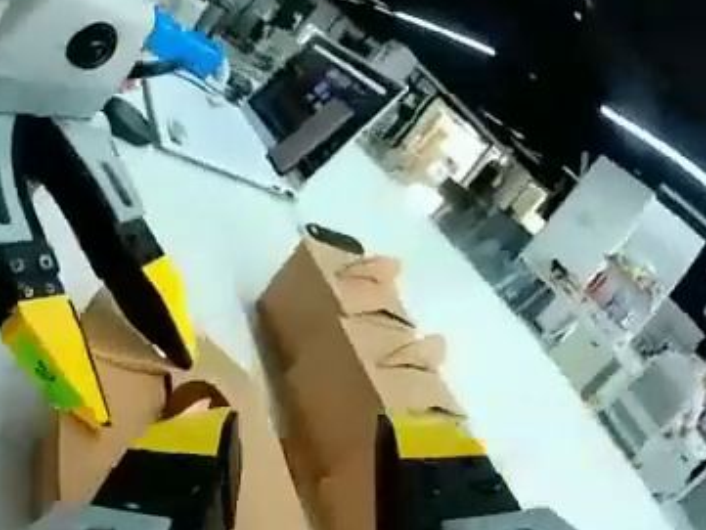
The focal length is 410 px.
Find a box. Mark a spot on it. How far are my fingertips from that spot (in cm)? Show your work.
Where the fingertips would meet: pixel (340, 389), depth ≈ 12.8 cm
Box: pixel (323, 286), depth ≈ 32.3 cm
Ahead = object depth - fingertip depth = 32.3 - 12.8 = 19.5 cm
Right of the fingertips ≈ 0.2 cm
Down from the fingertips ≈ -0.4 cm
Distance = √(ahead² + right² + down²) = √(19.5² + 0.2² + (-0.4)²) = 19.5 cm
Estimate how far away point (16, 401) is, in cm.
16.7
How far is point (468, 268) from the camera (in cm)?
111.4
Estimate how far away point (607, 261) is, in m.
3.060
